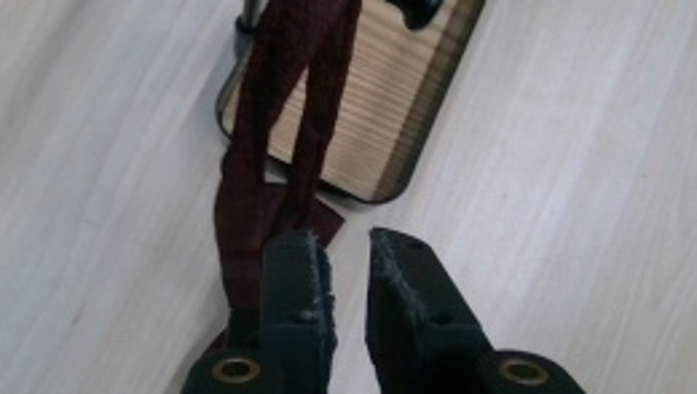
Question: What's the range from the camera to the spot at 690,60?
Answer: 14.3 in

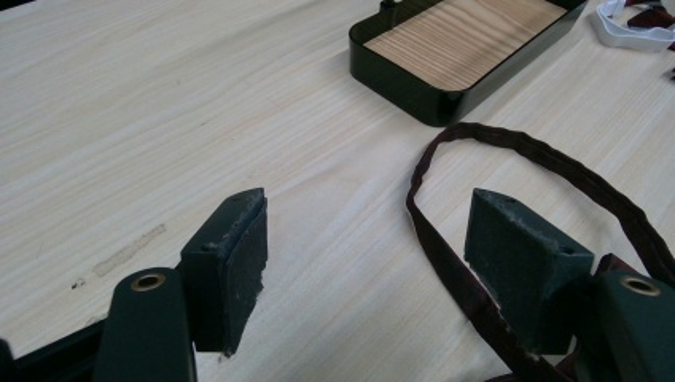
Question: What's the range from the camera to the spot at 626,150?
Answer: 8.7 in

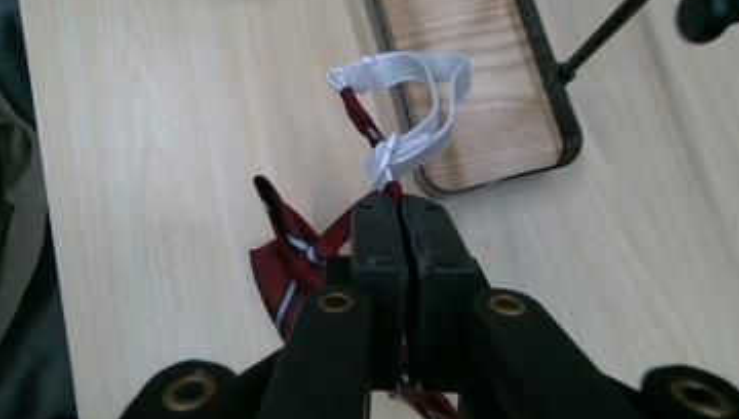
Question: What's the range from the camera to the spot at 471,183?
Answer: 11.0 in

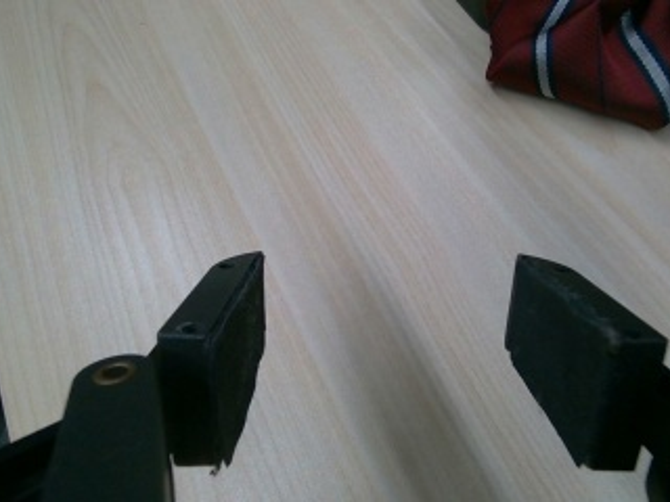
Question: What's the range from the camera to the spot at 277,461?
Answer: 5.8 in

